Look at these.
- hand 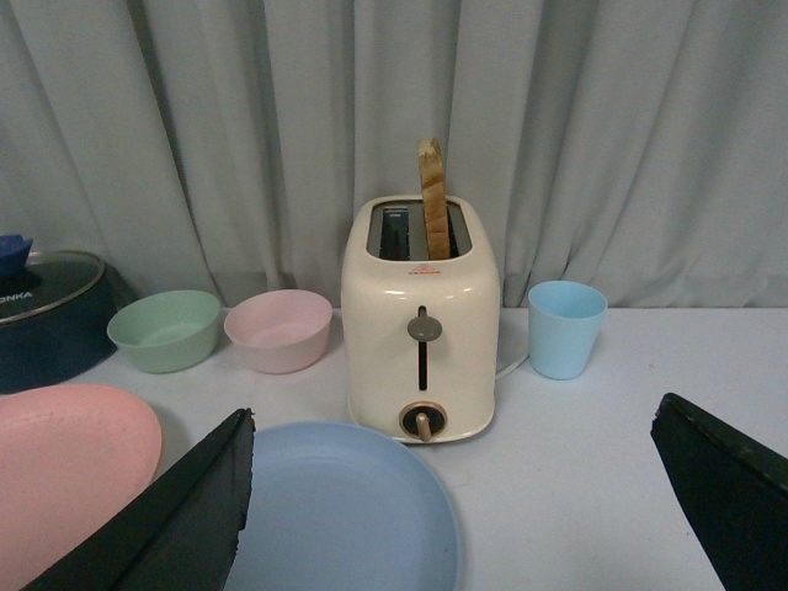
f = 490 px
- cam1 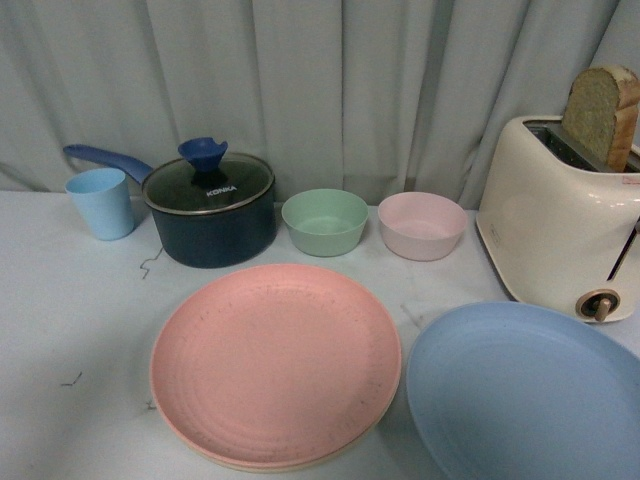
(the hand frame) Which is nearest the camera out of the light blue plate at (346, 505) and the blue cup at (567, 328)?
The light blue plate
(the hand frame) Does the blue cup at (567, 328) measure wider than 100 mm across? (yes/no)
No
